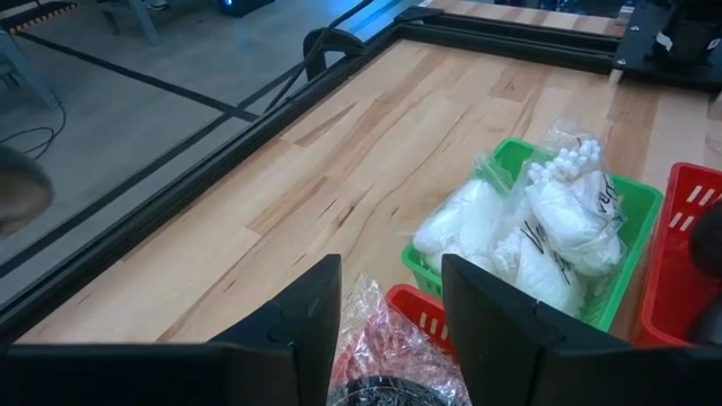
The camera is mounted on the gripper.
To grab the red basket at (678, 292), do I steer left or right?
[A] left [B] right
B
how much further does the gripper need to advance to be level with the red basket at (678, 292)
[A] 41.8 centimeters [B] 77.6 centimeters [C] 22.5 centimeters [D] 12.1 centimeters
D
